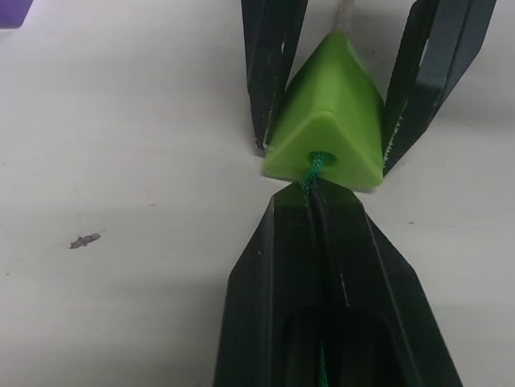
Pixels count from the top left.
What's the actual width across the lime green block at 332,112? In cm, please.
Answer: I'd say 2.7 centimetres.
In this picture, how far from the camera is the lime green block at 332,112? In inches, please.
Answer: About 3.4 inches from the camera.
